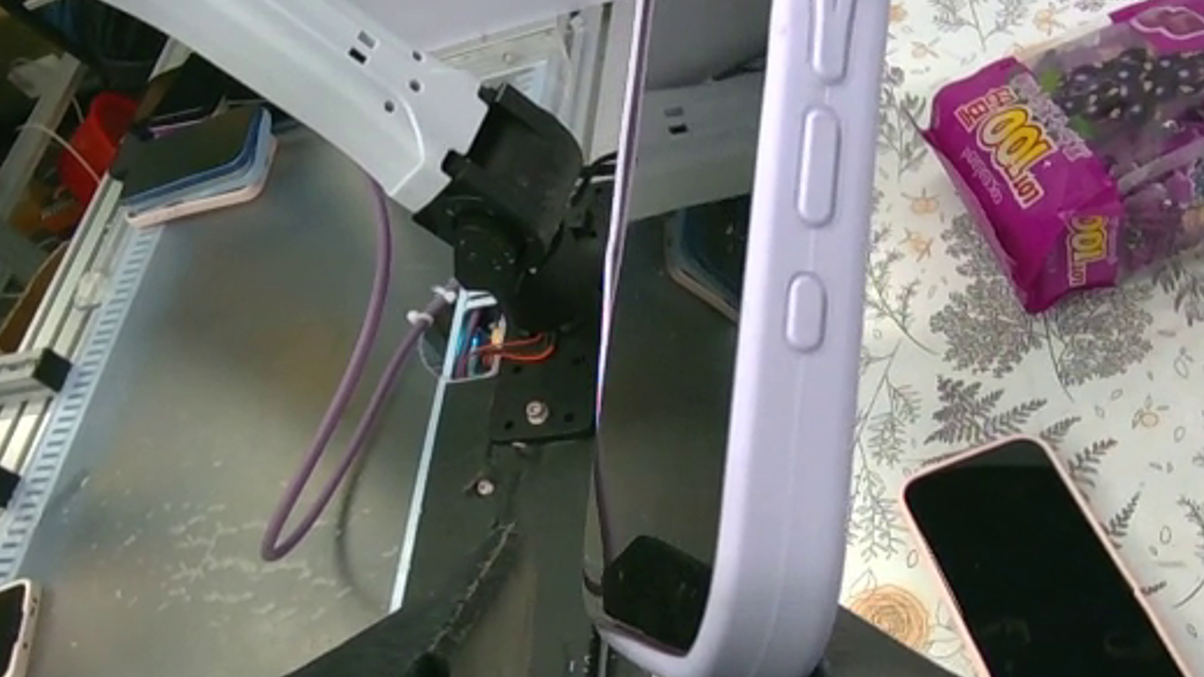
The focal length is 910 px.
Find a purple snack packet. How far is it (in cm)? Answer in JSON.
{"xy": [1172, 130], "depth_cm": 41.1}
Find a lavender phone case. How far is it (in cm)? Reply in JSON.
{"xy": [787, 483], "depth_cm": 8.2}
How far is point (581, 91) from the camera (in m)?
0.70
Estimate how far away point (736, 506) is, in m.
0.08
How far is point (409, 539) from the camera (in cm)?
54.4
